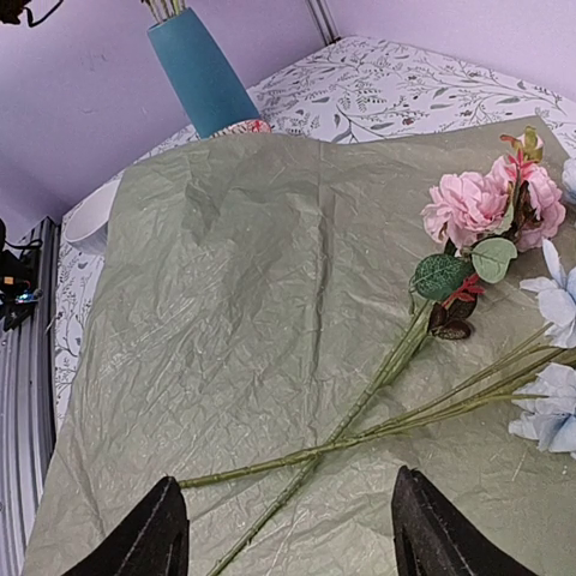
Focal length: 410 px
**how far away is the flower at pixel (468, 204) from the gripper's fingertips in x, y and z? use cm and camera axes x right, y down, z forward, measuring from the fingertips.**
(12.7, -11.0, 17.1)

